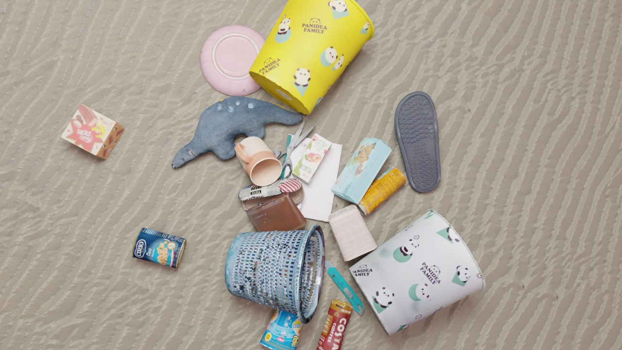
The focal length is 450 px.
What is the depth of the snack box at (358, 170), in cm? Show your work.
Edges: (380, 139), (342, 198)
Actual size ≈ 18.3 cm
Apparent size = √((380 - 342)² + (198 - 139)²) = 70 px
Distance from the camera = focal length × actual size / apparent size = 450 × 18.3 / 70 = 117.6 cm
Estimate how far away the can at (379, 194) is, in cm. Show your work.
Edges: (358, 208), (401, 171)
Actual size ≈ 14.6 cm
Apparent size = √((401 - 358)² + (208 - 171)²) = 57 px
Distance from the camera = focal length × actual size / apparent size = 450 × 14.6 / 57 = 115.3 cm
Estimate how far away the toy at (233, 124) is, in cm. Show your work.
Edges: (172, 167), (284, 108)
Actual size ≈ 32.0 cm
Apparent size = √((284 - 172)² + (167 - 108)²) = 127 px
Distance from the camera = focal length × actual size / apparent size = 450 × 32.0 / 127 = 113.4 cm
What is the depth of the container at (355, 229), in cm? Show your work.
Edges: (340, 209), (361, 255)
Actual size ≈ 12.8 cm
Apparent size = √((361 - 340)² + (255 - 209)²) = 51 px
Distance from the camera = focal length × actual size / apparent size = 450 × 12.8 / 51 = 112.9 cm
